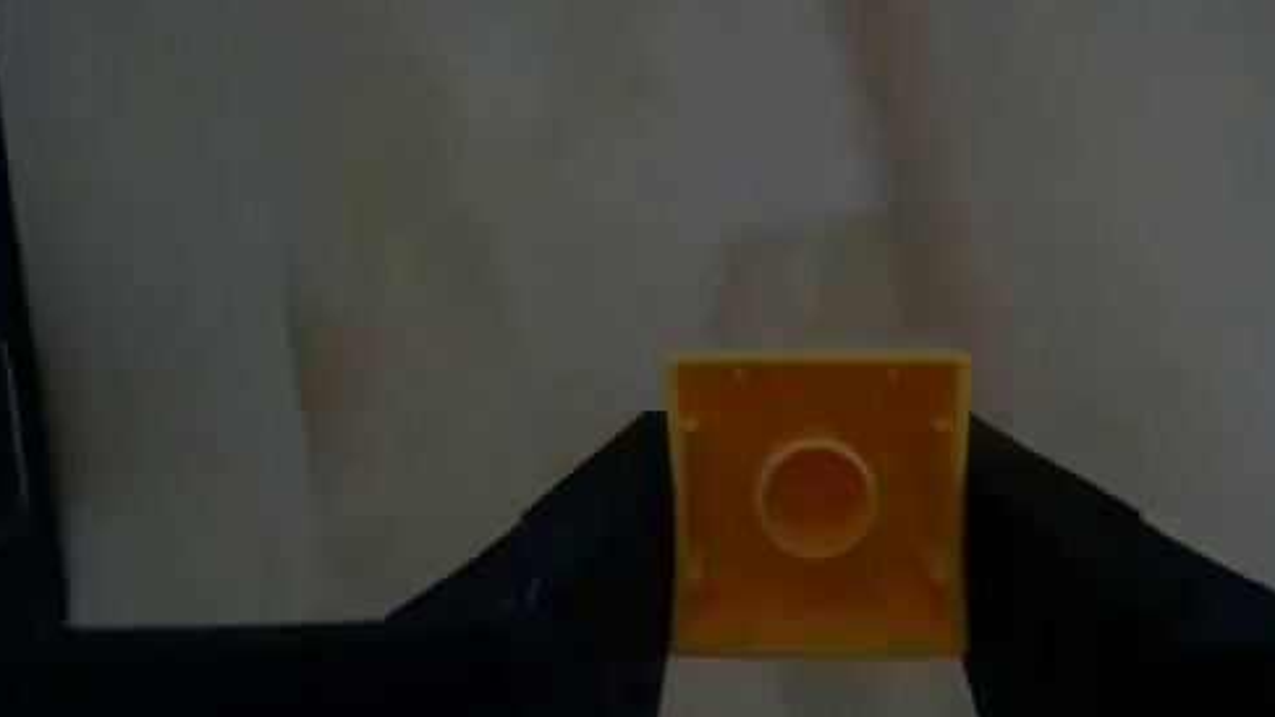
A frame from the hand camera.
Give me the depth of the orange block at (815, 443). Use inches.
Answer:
Roughly 3.4 inches
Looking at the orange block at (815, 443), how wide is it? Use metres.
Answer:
Roughly 0.030 metres
